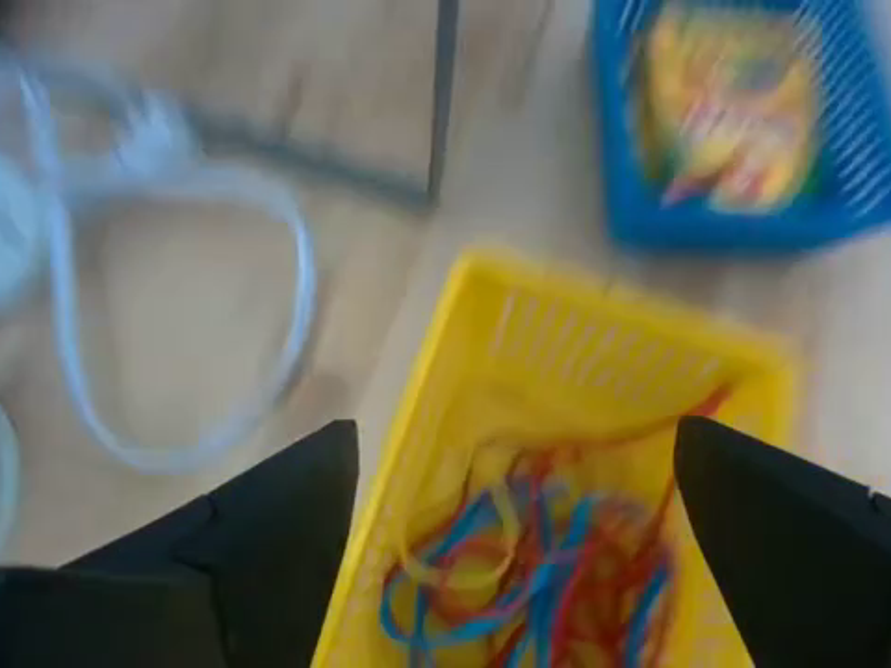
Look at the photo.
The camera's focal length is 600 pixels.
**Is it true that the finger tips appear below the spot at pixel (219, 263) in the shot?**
Yes.

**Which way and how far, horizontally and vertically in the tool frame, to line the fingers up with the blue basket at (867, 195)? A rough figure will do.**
Right by 15 centimetres and up by 3 centimetres.

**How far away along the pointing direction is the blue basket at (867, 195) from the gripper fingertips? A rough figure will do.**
Approximately 14 centimetres.

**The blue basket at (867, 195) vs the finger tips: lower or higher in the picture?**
Higher.

